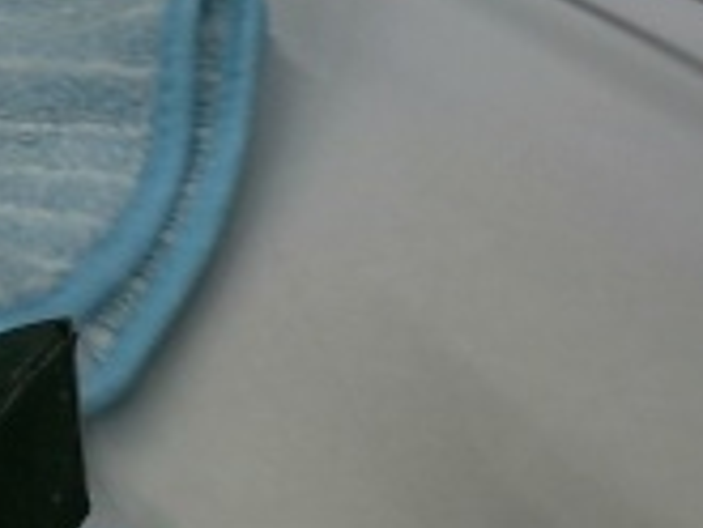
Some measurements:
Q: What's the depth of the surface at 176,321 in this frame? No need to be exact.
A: 8 inches
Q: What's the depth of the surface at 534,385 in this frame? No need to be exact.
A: 7 inches
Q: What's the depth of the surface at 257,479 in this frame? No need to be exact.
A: 7 inches
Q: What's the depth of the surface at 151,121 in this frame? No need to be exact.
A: 8 inches
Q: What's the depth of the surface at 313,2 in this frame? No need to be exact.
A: 10 inches
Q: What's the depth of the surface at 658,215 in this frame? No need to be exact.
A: 8 inches
